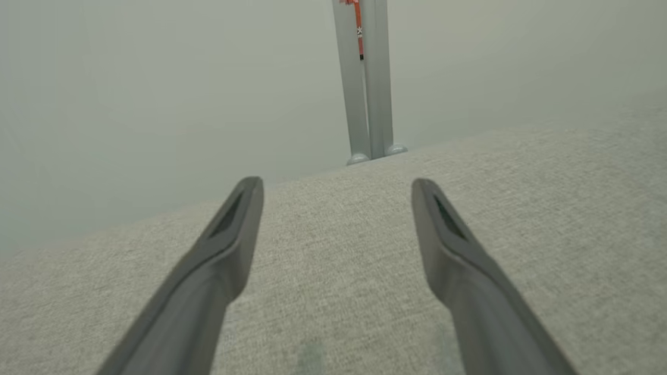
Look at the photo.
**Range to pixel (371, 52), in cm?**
Roughly 53.7 centimeters.

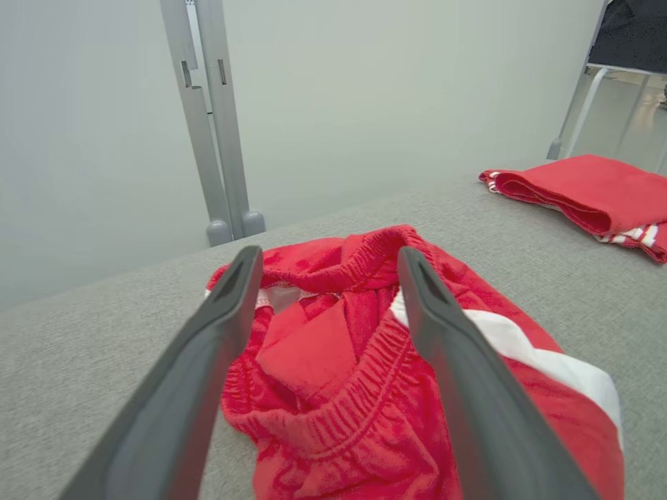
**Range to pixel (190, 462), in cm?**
Roughly 6.1 centimeters.

